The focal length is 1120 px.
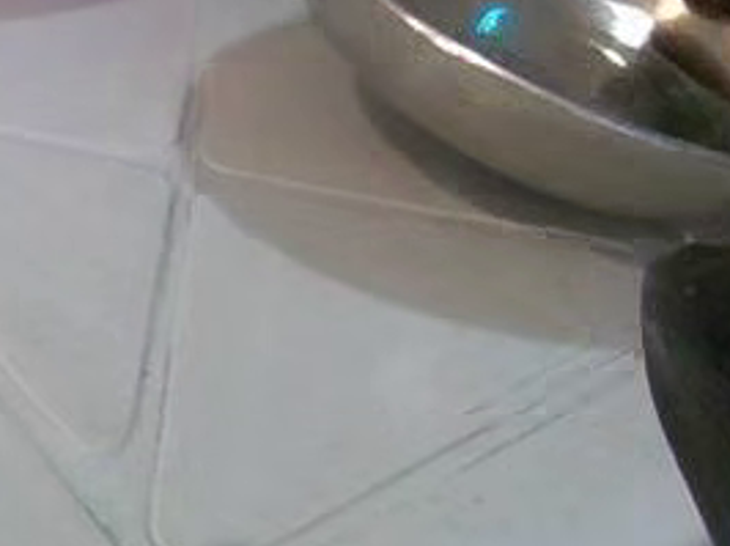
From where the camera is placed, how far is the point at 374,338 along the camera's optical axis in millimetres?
212

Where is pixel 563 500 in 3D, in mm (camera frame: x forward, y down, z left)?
(188, 36, -31)

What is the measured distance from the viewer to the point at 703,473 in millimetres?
96

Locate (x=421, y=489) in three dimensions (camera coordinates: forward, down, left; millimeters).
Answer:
(182, 34, -8)

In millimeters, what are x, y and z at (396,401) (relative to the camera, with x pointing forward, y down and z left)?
(199, 22, -5)

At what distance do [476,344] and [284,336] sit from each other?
0.119ft

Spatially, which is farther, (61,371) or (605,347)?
(605,347)

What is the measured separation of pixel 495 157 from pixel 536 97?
1.11 inches

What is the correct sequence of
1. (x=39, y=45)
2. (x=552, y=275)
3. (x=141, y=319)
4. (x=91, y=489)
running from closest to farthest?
(x=91, y=489)
(x=141, y=319)
(x=552, y=275)
(x=39, y=45)

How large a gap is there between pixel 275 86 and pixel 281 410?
0.12m

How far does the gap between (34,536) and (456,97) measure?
124 mm

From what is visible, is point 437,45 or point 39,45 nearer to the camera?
point 437,45

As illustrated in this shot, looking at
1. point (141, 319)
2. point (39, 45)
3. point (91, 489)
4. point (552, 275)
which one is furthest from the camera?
point (39, 45)

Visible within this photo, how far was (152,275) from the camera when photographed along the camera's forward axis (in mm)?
218

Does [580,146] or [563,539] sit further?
[580,146]

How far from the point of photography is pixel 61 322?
0.20m

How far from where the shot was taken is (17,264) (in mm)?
214

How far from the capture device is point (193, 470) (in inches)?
7.01

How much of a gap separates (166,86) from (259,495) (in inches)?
5.44

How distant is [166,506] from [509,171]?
0.12m

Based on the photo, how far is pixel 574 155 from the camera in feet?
0.77

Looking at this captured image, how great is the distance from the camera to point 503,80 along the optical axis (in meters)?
0.22

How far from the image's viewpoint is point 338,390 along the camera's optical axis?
199mm
